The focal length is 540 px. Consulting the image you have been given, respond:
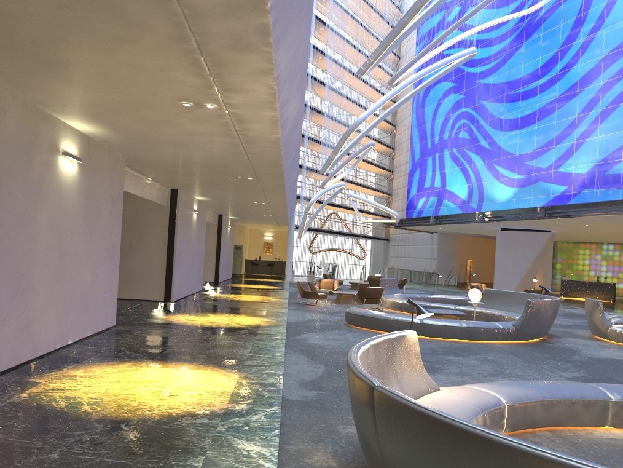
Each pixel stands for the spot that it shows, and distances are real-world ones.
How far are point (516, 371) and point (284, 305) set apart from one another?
981cm

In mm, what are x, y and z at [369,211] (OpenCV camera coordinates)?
(6083, -2301, 57131)

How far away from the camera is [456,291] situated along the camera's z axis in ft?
108

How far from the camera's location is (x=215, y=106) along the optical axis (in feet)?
22.3

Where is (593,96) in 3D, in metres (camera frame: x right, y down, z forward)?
(13.55, -6.58, 26.40)

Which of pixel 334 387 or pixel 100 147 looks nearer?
pixel 334 387

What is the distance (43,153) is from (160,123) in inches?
64.3

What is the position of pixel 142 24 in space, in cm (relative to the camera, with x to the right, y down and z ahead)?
(-136, -168, 444)

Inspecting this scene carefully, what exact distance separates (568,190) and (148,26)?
88.5 feet

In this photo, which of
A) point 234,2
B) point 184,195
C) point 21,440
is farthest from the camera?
point 184,195

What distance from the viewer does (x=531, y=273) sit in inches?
1338

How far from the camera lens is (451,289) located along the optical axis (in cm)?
3514

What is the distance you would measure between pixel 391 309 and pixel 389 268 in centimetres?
4315

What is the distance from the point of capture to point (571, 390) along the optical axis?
577cm

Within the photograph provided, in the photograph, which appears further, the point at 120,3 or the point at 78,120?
the point at 78,120

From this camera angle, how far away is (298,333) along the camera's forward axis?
11555mm

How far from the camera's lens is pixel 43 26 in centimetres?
460

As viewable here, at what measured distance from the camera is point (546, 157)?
2899cm

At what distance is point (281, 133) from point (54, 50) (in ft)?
11.8

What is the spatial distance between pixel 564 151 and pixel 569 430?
2517 centimetres

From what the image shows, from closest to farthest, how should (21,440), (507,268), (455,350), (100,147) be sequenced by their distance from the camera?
(21,440) → (100,147) → (455,350) → (507,268)

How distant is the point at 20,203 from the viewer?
22.9 ft

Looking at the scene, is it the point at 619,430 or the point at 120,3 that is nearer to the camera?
the point at 120,3
